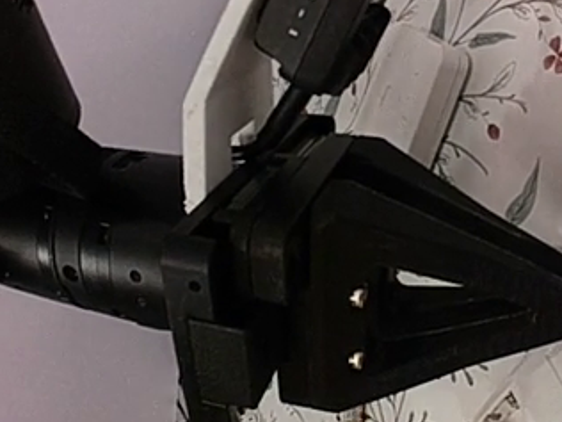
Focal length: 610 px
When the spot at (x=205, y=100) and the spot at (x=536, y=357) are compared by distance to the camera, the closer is the spot at (x=205, y=100).
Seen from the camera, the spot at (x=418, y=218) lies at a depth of 14.8cm.
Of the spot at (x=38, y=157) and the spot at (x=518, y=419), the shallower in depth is the spot at (x=38, y=157).
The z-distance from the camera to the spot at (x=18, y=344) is 63.7cm.
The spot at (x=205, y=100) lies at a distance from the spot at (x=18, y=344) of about 59.4cm.
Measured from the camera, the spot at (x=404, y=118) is 25.7cm away.
